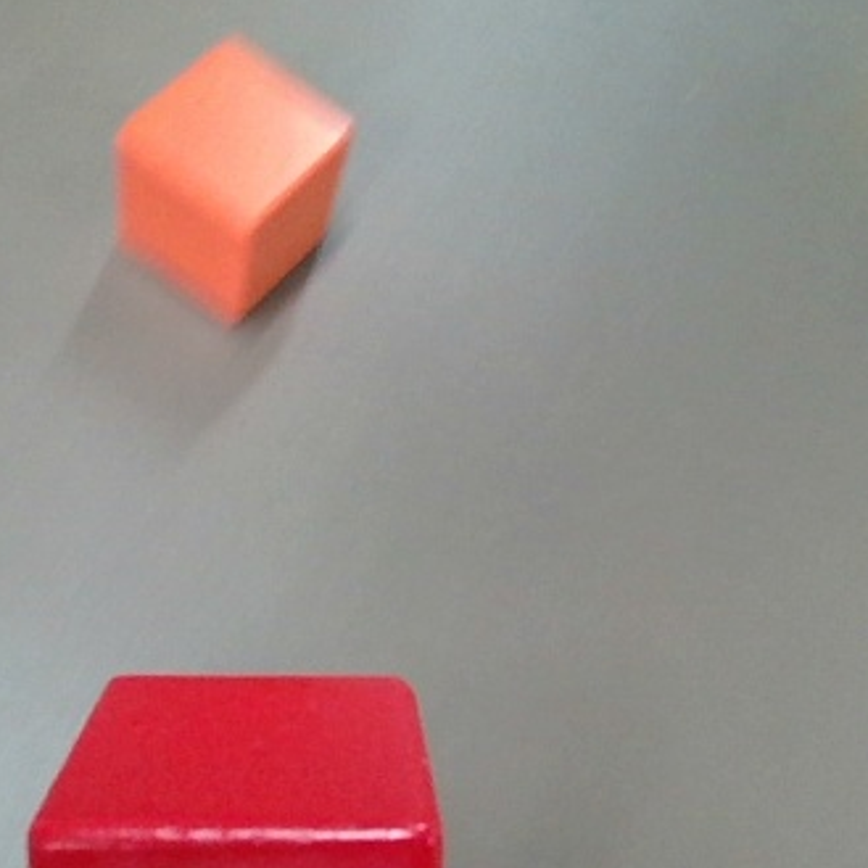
For which would a laser rangefinder at the camera measure a longer light flight time: the orange cube at (x=233, y=156) or the red block at (x=238, y=829)?
Answer:
the orange cube
If this photo were cropped to just its left half, would most of the orange cube at (x=233, y=156) survive the crop?
Answer:
yes
Pushing the orange cube at (x=233, y=156) rightward: does that bring it nearer the image centre?
Answer:
yes
